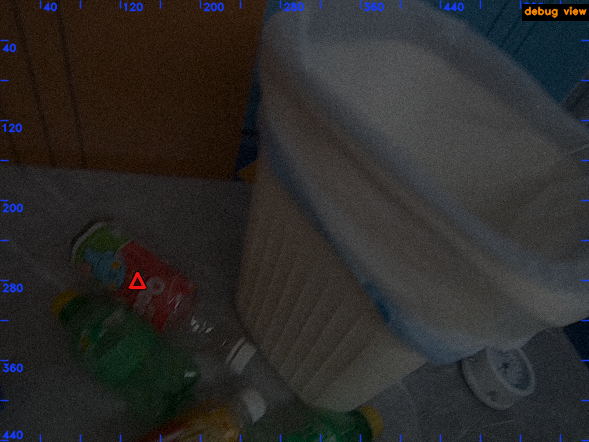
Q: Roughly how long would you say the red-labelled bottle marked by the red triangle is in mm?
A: Looks like 131 millimeters.
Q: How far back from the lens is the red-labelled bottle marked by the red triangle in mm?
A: Depth: 349 millimeters.
